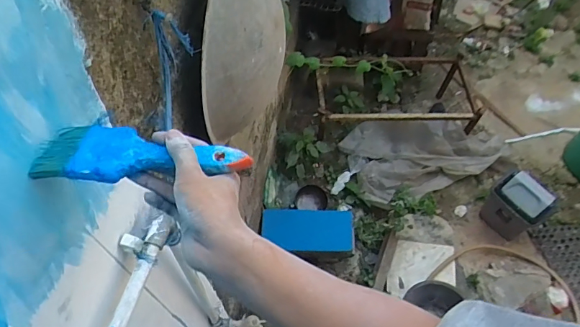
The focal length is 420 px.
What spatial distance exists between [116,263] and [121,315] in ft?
0.248

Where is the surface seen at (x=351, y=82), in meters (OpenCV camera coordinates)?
(0.346, -0.455, 2.366)

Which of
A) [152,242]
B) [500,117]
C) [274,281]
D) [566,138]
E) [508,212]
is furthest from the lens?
[500,117]

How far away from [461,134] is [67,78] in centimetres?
205.6

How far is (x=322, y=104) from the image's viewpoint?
2091mm

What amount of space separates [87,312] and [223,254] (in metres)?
0.304

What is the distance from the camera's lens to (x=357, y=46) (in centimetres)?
229.8

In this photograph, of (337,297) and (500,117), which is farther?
(500,117)

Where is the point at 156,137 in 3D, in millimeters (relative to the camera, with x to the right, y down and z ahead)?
(-129, -25, 408)

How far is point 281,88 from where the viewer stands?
2101 mm

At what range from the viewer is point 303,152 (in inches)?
85.16

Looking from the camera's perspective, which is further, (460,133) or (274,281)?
(460,133)

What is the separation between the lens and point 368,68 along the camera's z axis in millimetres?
1381

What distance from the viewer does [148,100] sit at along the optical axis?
26.09 inches

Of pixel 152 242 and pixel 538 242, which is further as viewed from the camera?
pixel 538 242

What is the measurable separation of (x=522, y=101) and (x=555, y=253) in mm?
982

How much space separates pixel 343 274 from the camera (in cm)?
194.5

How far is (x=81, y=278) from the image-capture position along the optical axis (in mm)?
509

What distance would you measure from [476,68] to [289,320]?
8.718ft

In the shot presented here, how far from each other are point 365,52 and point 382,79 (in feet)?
0.600

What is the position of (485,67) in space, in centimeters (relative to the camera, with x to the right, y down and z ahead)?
(119.3, -58.6, 257.1)

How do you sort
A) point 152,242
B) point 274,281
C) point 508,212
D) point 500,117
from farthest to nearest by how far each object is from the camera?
point 500,117 > point 508,212 > point 152,242 > point 274,281

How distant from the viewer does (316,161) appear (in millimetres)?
2231
